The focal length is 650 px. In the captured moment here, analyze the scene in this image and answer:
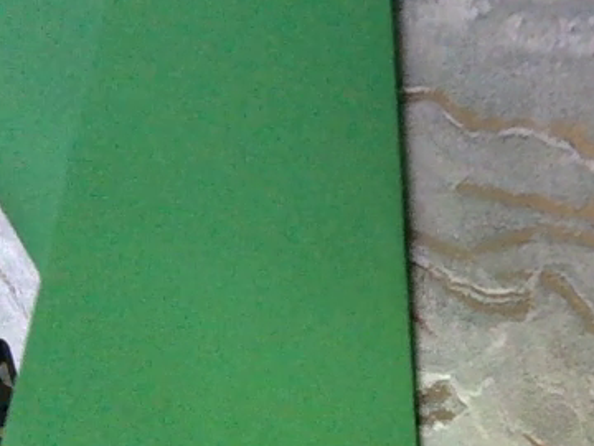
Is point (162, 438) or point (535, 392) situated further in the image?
point (162, 438)

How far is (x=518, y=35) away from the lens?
0.064 metres

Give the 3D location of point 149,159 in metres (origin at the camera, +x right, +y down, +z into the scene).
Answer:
(-0.020, -0.009, 0.094)

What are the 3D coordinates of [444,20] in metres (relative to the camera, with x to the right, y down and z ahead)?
(0.017, -0.023, 0.072)

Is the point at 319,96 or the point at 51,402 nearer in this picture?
the point at 319,96

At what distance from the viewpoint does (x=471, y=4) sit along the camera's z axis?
0.069m

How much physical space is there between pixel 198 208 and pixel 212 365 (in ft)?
0.077

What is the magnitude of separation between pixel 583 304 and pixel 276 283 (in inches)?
1.66

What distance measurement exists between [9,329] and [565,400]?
34.9cm

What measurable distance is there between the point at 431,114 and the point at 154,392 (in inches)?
2.35

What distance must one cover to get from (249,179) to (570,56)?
0.044 metres

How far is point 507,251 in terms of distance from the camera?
7.1cm

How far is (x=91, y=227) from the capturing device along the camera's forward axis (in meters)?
0.099

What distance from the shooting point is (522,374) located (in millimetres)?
73

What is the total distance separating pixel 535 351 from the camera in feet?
0.231

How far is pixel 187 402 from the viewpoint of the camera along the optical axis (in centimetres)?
10.0

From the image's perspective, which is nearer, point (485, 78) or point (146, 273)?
point (485, 78)

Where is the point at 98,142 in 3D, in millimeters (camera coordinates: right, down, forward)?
(-28, -11, 97)

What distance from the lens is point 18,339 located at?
343 millimetres

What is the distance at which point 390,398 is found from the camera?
88 millimetres
